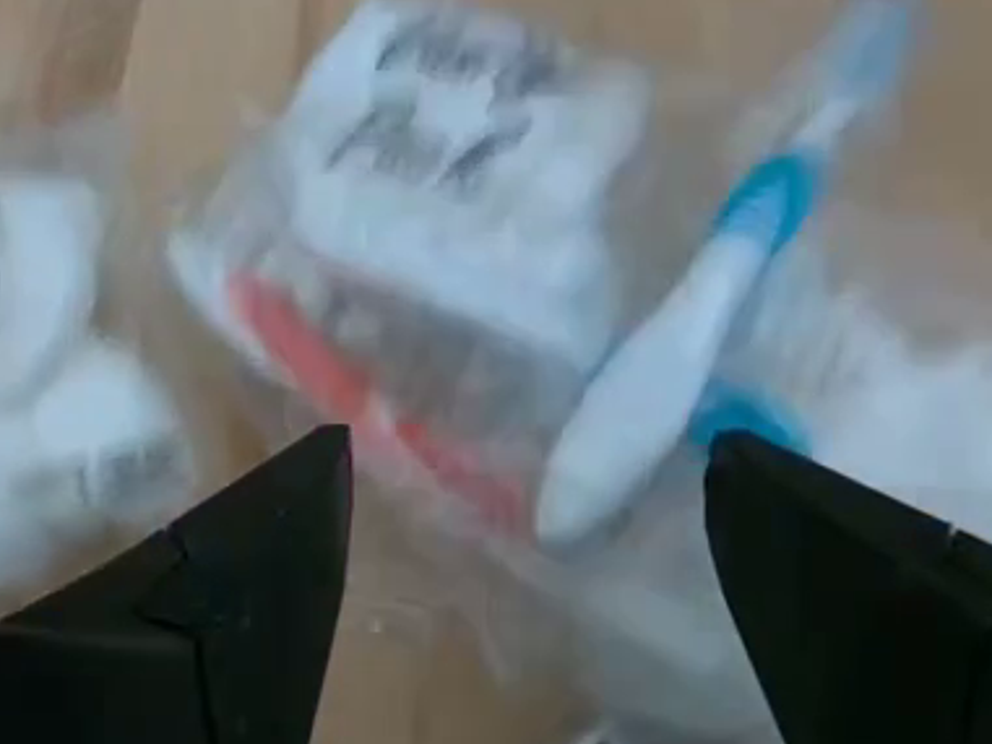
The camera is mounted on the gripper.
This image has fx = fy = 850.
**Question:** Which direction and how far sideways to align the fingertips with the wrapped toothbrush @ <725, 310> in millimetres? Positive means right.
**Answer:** +30

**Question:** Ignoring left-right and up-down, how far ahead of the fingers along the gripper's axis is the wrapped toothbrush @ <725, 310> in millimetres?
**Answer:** 17

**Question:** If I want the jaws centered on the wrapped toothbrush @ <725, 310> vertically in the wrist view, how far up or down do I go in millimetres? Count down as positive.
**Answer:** -14

